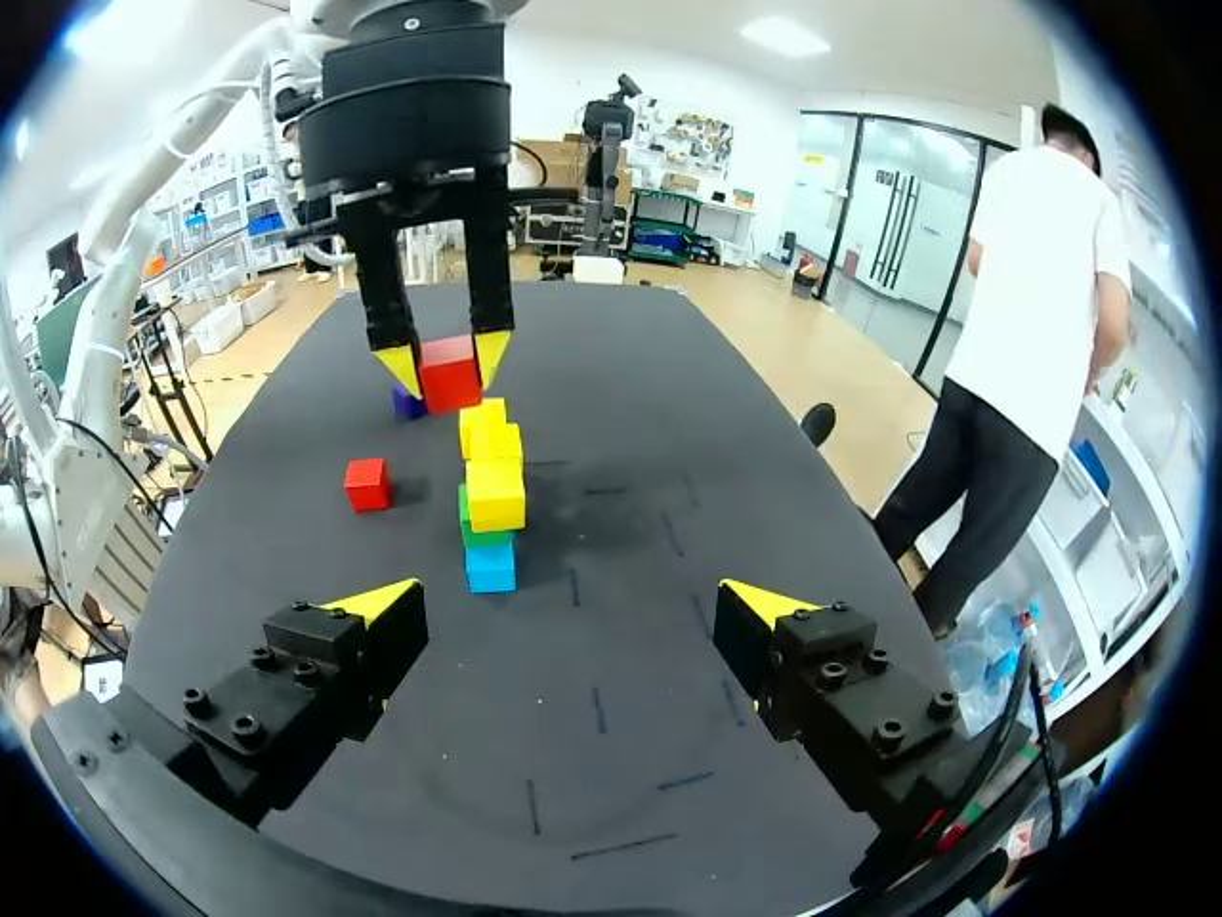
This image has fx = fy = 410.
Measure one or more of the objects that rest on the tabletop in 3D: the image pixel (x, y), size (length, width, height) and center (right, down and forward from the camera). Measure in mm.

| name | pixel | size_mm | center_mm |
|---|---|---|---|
| blue cube | [491, 570] | [29, 17, 31] | [-76, 75, 247] |

